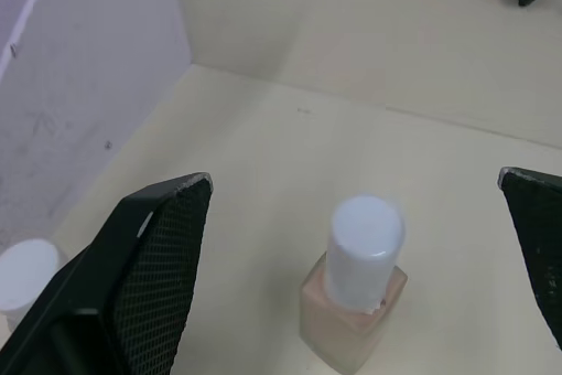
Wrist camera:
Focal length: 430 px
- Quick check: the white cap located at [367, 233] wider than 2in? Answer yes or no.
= no
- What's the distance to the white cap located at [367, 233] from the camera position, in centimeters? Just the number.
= 13.3
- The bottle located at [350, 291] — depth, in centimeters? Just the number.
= 14.9
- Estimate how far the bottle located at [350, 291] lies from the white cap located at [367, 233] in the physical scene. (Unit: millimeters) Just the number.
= 28
